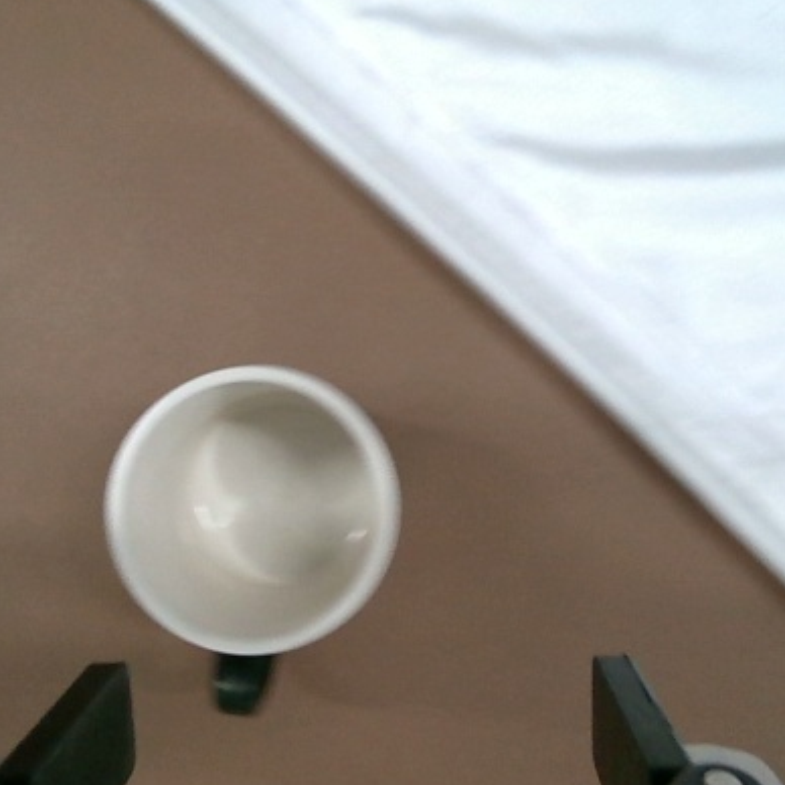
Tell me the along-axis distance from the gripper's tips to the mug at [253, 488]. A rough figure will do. Close to 15 cm.
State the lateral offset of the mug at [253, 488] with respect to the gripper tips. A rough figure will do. 5 cm left to line up with the mug at [253, 488].
